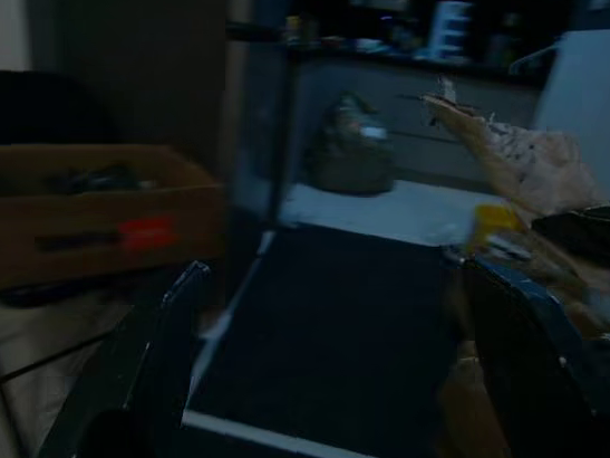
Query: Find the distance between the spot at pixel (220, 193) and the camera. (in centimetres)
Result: approx. 93.0 cm
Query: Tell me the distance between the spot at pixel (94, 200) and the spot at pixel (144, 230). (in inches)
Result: approx. 4.3 in
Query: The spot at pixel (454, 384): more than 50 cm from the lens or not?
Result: yes
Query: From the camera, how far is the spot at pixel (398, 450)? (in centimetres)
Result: approx. 102.5 cm
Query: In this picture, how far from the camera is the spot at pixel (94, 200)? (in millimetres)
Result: approx. 809 mm
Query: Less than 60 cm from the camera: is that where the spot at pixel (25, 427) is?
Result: no
